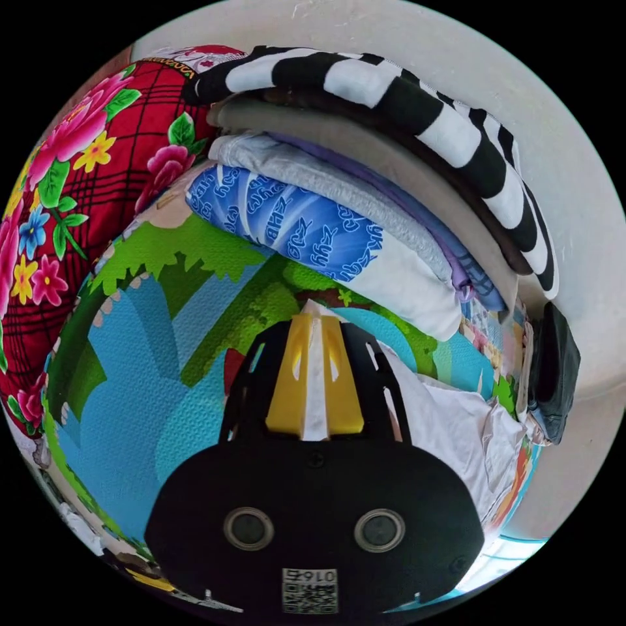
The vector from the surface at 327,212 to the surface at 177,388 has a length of 27.9 centimeters.
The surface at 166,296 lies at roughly 20.7 centimeters from the camera.
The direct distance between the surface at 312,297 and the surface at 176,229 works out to 26.5 centimeters.
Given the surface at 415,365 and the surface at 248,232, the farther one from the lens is the surface at 415,365.
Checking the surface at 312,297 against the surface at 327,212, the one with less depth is the surface at 327,212.
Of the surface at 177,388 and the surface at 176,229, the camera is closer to the surface at 177,388.
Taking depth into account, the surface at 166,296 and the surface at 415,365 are 38.7 centimeters apart.
